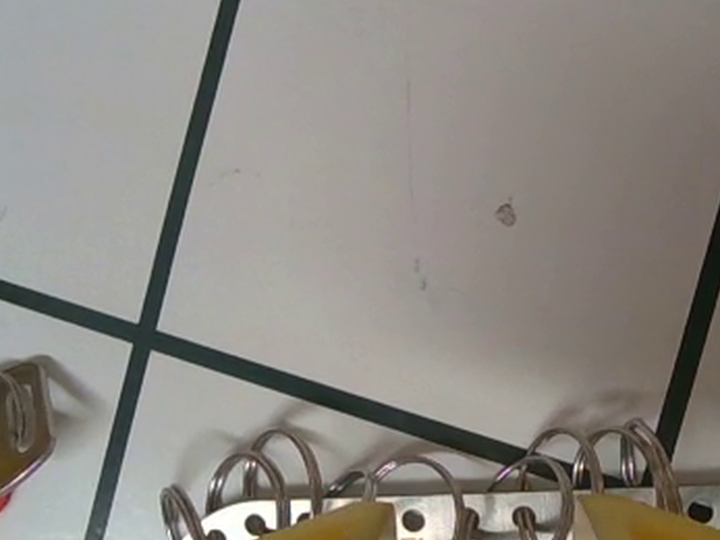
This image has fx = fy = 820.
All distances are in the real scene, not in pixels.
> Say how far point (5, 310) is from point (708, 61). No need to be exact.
0.14 m
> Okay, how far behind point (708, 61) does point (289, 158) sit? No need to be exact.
0.02 m
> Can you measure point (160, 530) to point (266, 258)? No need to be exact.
0.06 m
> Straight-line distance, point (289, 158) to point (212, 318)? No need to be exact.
0.03 m
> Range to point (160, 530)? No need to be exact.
0.17 m
